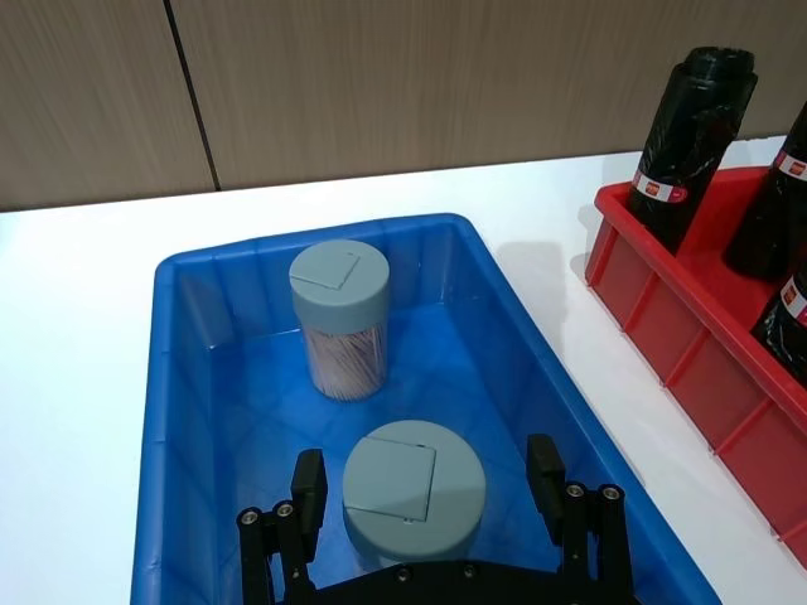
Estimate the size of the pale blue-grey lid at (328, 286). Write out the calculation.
Physical size ≈ 4.4 cm
Edge pixels: (291, 286), (387, 286)
Apparent size = 387 − 291 = 96 px
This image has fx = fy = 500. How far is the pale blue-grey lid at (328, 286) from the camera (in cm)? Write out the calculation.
Distance = focal length × physical size ÷ apparent size = 500 × 4.4 ÷ 96 = 22.9 cm
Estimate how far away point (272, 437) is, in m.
0.263
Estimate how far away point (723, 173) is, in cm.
35.3
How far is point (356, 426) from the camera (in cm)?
27.0
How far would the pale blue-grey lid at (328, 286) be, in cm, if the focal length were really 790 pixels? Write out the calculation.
Distance = focal length × physical size ÷ apparent size = 790 × 4.4 ÷ 96 = 36.2 cm
